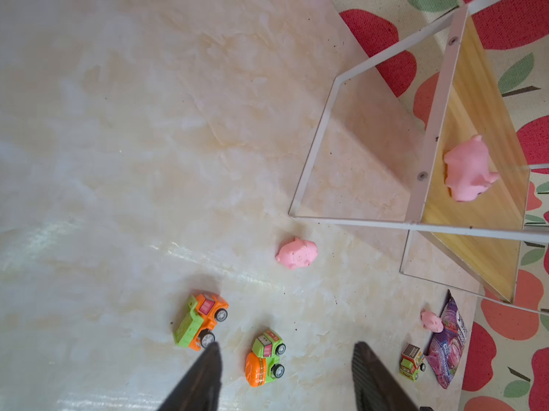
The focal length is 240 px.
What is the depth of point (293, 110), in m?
0.312
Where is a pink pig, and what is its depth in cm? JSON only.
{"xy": [469, 176], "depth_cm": 19.4}
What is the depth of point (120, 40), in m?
0.205
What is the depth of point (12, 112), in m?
0.170
